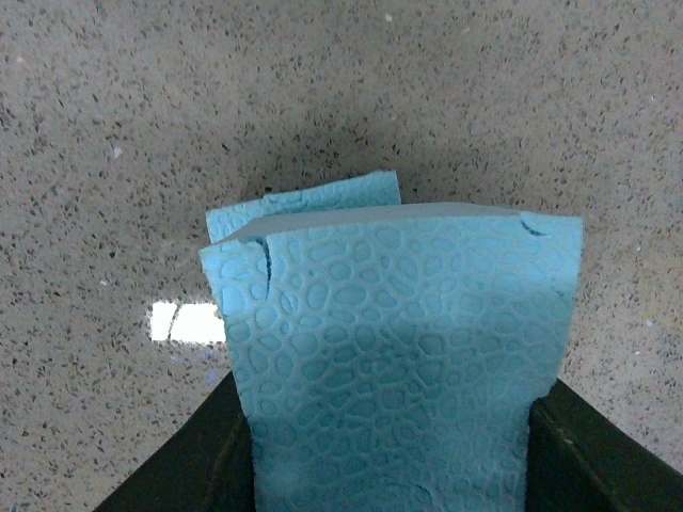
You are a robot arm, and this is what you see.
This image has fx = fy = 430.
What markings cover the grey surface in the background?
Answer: It is covered in small dark speckles, with a few lighter flecks.
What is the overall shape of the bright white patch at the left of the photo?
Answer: Roughly rectangular
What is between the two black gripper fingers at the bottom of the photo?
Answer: A light blue, soft-looking item is between the gripper fingers.
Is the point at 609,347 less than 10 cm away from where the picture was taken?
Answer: Nope
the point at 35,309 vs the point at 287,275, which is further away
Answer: The point at 35,309
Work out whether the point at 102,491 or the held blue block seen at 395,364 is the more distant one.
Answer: The point at 102,491
